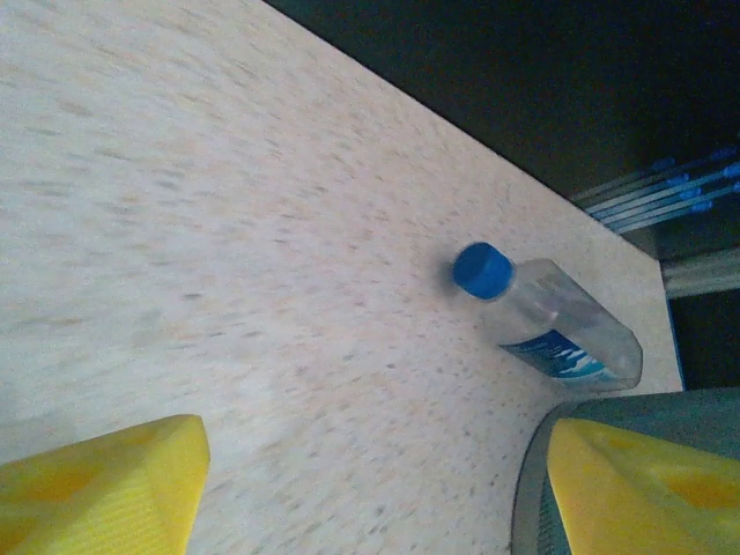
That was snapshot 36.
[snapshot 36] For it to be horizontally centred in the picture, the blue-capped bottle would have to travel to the left.
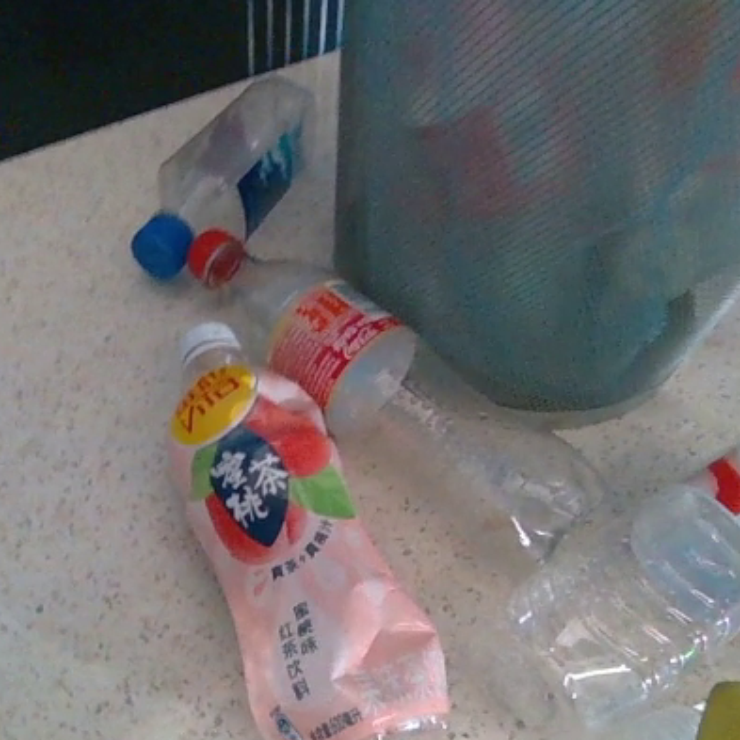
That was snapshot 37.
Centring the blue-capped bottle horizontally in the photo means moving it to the right.
